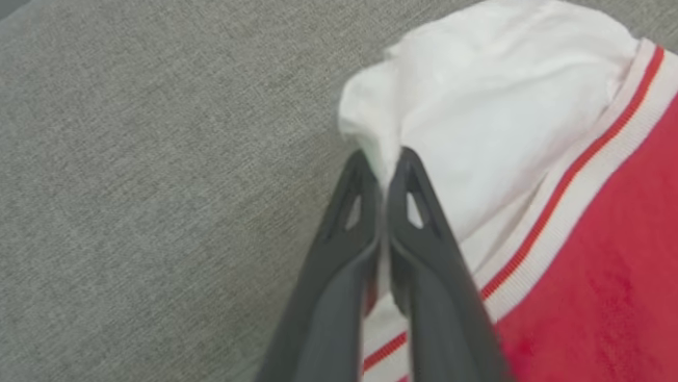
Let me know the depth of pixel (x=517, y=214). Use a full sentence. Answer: The z-distance from the camera to pixel (x=517, y=214) is 16.2 cm.
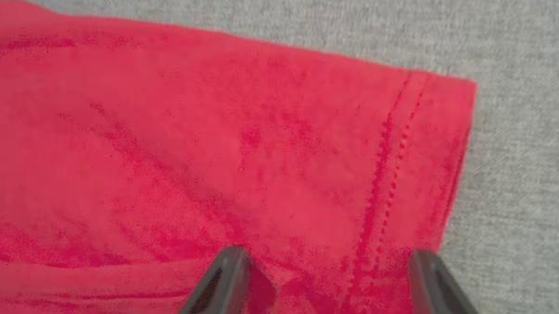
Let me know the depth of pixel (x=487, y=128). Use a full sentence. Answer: The z-distance from the camera to pixel (x=487, y=128) is 12.3 cm.
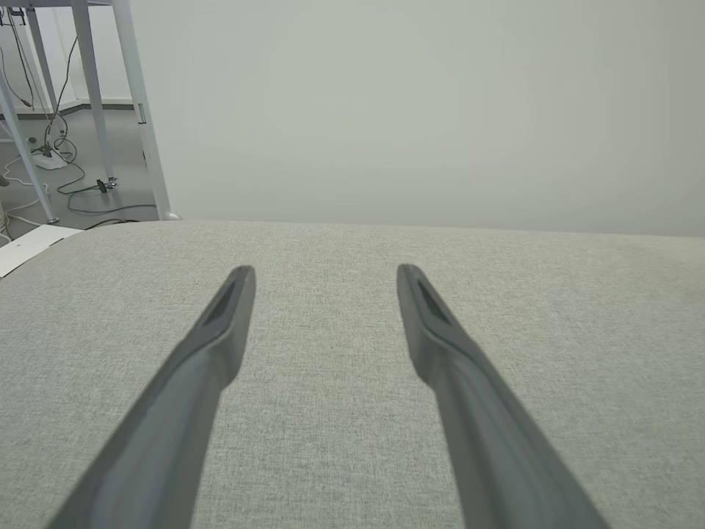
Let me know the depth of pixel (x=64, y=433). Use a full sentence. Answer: The z-distance from the camera to pixel (x=64, y=433) is 19.8 cm.
